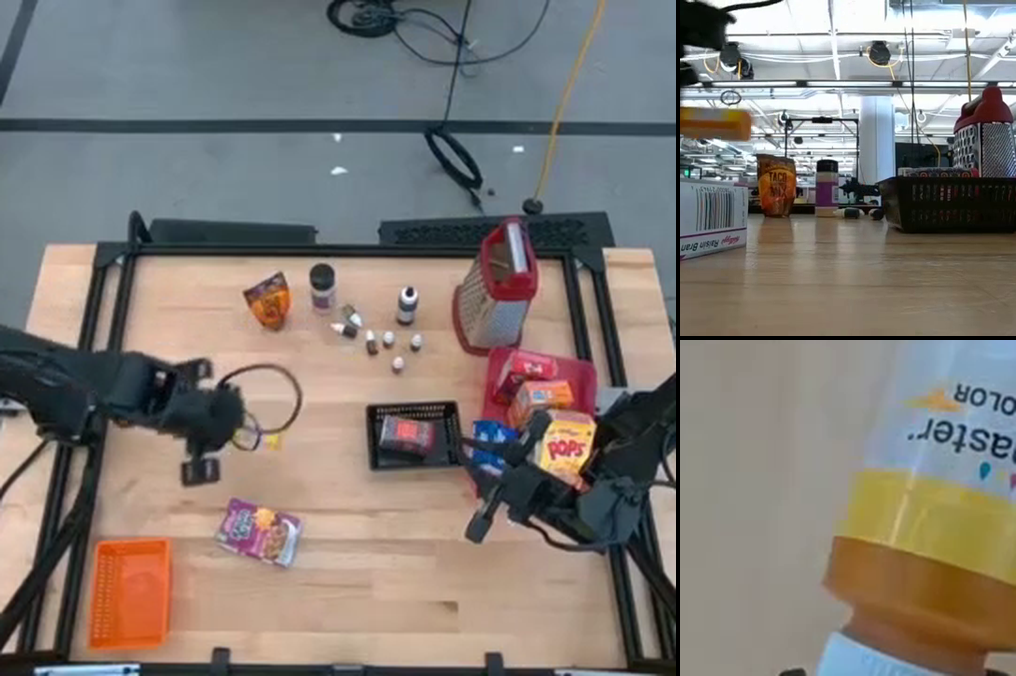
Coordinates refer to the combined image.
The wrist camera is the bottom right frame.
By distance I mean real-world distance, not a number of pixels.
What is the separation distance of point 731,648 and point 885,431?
0.442 ft

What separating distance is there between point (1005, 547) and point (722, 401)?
0.149 meters

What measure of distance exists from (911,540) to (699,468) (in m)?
0.140

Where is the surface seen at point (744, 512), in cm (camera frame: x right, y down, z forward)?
(-3.4, 0.2, 21.6)

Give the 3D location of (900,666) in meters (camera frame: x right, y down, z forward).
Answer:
(0.007, 0.023, 0.090)

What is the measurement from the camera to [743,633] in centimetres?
21.3

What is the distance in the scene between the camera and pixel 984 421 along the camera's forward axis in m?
0.092

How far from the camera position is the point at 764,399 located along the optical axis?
0.218 meters

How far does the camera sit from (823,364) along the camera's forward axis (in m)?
0.218

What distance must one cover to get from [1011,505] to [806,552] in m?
0.129

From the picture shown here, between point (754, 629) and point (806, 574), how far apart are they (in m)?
0.025

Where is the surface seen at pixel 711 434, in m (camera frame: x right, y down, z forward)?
(-0.046, -0.024, 0.218)

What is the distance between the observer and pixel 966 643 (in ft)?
0.296

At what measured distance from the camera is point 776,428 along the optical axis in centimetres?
21.7

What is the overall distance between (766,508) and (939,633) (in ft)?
0.435

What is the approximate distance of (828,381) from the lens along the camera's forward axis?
0.714 ft

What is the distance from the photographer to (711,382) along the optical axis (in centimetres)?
21.9

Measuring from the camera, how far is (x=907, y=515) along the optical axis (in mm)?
93
